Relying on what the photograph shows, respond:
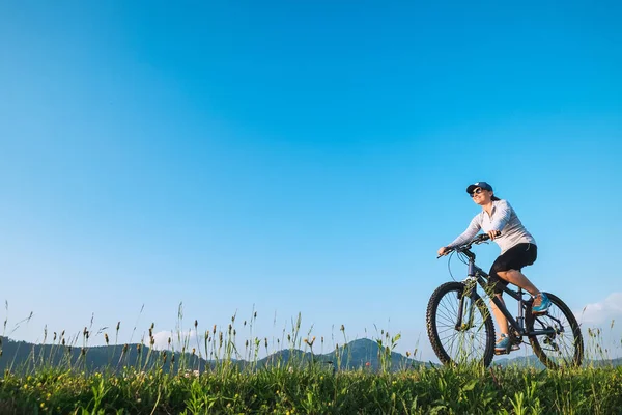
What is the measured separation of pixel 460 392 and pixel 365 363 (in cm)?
190

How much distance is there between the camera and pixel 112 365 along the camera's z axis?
5.22 metres

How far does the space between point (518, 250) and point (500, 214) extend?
2.36ft

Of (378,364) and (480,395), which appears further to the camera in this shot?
(378,364)

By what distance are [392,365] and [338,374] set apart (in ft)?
2.21

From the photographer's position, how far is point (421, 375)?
533 cm

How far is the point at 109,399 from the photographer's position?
4.14 meters

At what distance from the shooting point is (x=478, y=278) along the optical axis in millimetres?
7133

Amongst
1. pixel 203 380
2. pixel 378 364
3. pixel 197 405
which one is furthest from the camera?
pixel 378 364

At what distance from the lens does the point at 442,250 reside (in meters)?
7.24

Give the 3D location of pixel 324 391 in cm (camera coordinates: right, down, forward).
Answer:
(13, 172, 452)

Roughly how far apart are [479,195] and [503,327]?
205cm

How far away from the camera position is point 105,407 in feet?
13.0

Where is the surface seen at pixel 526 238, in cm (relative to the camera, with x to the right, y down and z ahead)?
(337, 48, 757)

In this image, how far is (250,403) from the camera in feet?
14.2

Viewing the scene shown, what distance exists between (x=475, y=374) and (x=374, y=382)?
1307mm

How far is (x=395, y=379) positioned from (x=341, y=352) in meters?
0.68

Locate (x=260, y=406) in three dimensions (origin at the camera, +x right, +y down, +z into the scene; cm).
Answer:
(-44, 173, 422)

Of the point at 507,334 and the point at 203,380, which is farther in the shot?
the point at 507,334

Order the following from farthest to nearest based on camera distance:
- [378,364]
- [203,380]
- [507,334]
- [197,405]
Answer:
[507,334], [378,364], [203,380], [197,405]

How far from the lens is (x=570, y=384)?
197 inches

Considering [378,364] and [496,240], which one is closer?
[378,364]

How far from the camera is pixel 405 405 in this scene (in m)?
4.38
